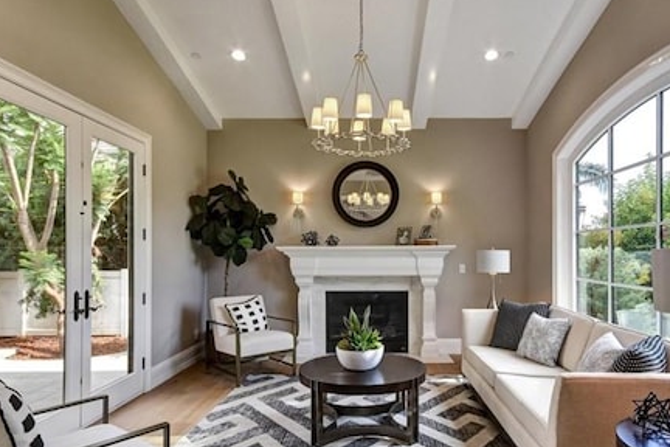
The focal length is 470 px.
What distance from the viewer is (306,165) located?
19.9 feet

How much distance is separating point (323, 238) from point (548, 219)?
2677 mm

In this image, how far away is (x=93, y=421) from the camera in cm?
384

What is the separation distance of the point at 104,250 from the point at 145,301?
30.3 inches

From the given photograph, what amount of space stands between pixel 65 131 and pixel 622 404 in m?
3.94

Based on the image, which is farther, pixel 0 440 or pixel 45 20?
pixel 45 20

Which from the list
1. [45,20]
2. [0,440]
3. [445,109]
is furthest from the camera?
[445,109]

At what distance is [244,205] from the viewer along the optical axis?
18.3ft

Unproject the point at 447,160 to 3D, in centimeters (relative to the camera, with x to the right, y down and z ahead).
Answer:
(143, -80, 592)

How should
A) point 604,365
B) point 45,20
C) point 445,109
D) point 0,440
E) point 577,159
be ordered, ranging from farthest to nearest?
point 445,109 → point 577,159 → point 45,20 → point 604,365 → point 0,440

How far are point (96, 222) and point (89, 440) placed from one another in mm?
2090

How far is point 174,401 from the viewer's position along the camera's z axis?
4342 millimetres

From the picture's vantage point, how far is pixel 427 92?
522 cm

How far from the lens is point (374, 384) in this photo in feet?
10.2

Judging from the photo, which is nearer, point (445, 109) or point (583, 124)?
point (583, 124)

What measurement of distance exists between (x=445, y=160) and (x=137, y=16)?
3687 millimetres

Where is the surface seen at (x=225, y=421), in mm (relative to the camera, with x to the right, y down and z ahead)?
(-839, 1535, 3754)

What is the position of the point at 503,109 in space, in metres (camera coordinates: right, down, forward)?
(2.08, -1.40, 5.70)

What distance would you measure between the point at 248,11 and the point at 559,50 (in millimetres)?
2959

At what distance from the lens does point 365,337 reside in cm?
344

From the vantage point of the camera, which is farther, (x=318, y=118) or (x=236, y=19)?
(x=236, y=19)

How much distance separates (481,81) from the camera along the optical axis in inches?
205

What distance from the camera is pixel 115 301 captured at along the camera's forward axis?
4244 millimetres
